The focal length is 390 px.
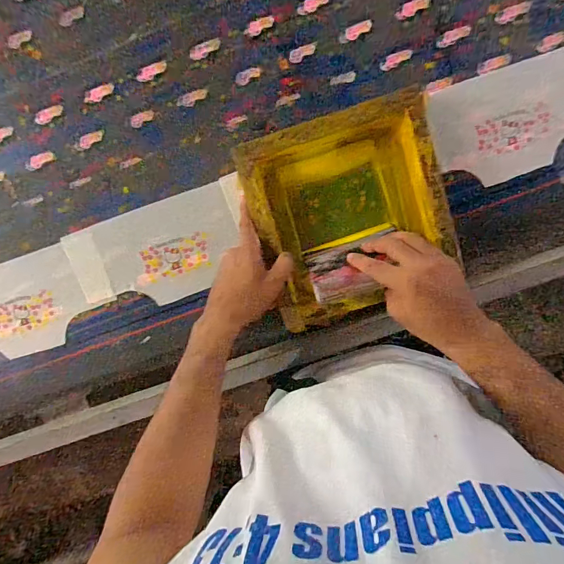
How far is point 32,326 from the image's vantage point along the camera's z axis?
0.567 m

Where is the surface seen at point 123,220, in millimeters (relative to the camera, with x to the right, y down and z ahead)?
(-222, -86, 541)

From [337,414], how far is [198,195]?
0.340 m

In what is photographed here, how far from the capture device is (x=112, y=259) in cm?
55.0

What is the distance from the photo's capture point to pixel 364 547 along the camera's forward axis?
21.8 centimetres

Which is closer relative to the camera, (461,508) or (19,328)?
(461,508)

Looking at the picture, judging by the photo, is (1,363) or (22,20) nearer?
(22,20)

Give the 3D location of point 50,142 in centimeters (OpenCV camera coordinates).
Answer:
(-31.8, -19.2, 53.0)

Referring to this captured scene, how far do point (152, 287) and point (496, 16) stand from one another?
0.581 meters

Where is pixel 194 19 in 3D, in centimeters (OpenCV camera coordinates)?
(-11.4, -34.2, 50.4)

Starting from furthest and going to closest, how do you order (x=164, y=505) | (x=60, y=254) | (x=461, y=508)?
(x=60, y=254), (x=164, y=505), (x=461, y=508)

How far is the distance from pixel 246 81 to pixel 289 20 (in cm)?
9.3

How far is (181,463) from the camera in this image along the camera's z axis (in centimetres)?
41.5

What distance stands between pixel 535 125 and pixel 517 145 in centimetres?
3.3

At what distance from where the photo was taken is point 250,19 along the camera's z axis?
0.501m

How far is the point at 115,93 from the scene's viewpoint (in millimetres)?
524

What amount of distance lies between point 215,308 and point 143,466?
18.4 cm

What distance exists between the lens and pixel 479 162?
0.516 meters

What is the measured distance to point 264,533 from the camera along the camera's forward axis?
23.7 centimetres

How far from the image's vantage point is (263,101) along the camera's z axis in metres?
0.512

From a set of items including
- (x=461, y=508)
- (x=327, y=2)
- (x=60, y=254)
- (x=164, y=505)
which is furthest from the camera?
(x=60, y=254)

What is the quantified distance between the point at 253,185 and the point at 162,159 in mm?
144
